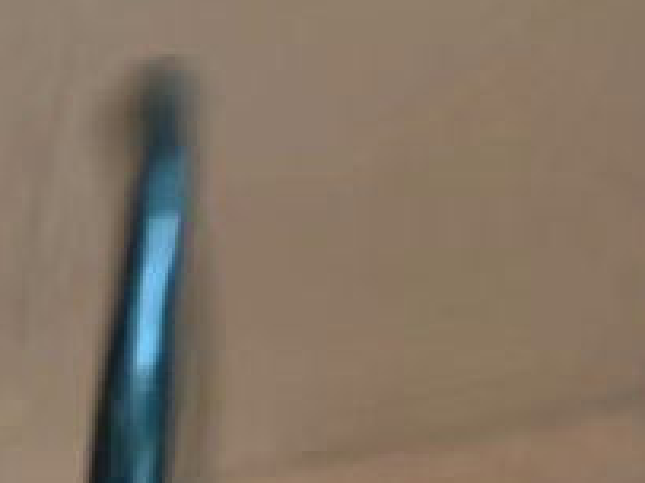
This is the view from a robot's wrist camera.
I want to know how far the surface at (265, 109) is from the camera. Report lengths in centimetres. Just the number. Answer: 59.6
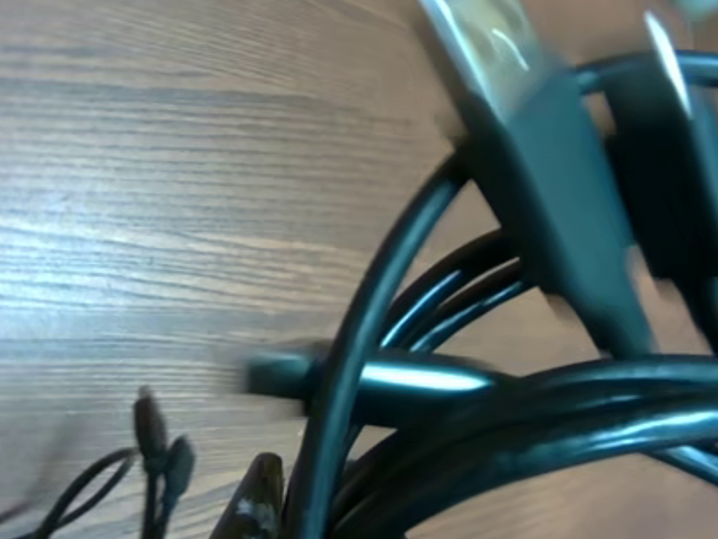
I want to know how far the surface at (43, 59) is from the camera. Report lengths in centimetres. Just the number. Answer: 35.3
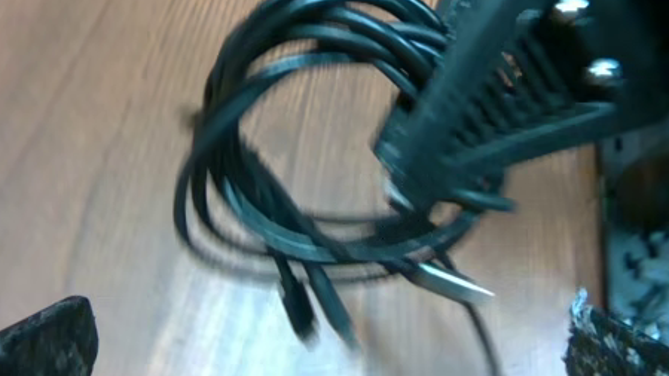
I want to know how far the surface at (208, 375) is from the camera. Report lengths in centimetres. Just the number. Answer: 40.9
